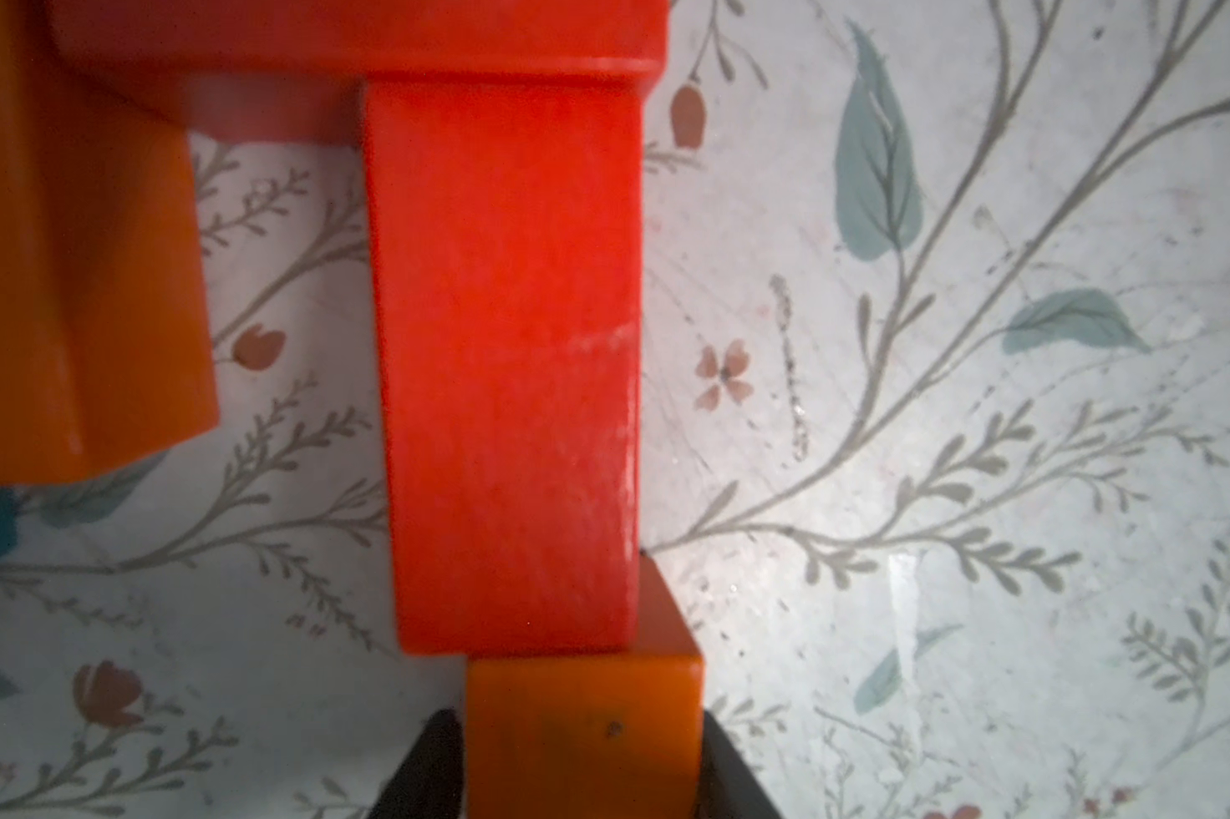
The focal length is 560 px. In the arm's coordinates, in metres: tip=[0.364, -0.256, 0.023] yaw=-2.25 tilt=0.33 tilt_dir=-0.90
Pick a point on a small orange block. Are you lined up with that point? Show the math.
Small orange block: pixel (582, 788)
Going straight down, the gripper lands at: (568, 737)
Error right in the image ~ 0.000 m
Error up in the image ~ 0.011 m, ignoring height (the point only appears below the landing spot because of the viewpoint)
Image right, in the arm's axes = (cos(yaw), sin(yaw)) = (cos(-2.25), sin(-2.25)) = (-0.628, -0.778)
Image up, in the arm's axes = (-sin(yaw), cos(yaw)) = (0.778, -0.628)
Move = error right * image right + error up * image up = 0.000 * (-0.628, -0.778) + 0.011 * (0.778, -0.628) = (0.009, -0.007) m
Goal = tip + move = (0.364, -0.256) + (0.009, -0.007) = (0.373, -0.263) m
Length of the move = sqrt(0.009**2 + (-0.007)**2) = 0.011 m
Lined up (within 0.02 m)? 0.011 < 0.02, so yes
